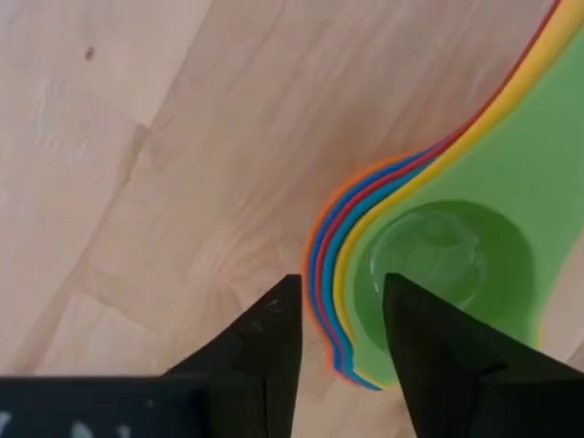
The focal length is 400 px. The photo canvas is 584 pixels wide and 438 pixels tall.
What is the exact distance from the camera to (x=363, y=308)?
0.402 ft

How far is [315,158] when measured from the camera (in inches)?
6.92

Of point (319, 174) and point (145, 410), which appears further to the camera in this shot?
point (319, 174)

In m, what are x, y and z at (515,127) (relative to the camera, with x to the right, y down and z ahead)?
(0.062, -0.026, 0.107)

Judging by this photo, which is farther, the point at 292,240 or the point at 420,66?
the point at 292,240

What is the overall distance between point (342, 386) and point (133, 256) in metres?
0.125

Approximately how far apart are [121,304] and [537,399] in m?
0.198

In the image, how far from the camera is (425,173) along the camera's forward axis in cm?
11.2

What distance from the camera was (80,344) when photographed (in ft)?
0.692

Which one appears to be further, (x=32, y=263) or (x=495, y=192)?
(x=32, y=263)

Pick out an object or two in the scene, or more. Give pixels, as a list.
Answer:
- green cup (488, 219)

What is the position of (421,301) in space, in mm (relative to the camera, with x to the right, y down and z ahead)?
(27, 17, 82)

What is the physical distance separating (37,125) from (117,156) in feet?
0.126

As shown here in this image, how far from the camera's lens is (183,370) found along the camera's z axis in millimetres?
63

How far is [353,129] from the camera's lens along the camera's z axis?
0.562 ft

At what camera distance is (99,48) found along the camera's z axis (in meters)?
0.172

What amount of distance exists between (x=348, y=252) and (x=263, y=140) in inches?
3.11

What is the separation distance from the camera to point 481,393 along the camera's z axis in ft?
0.178
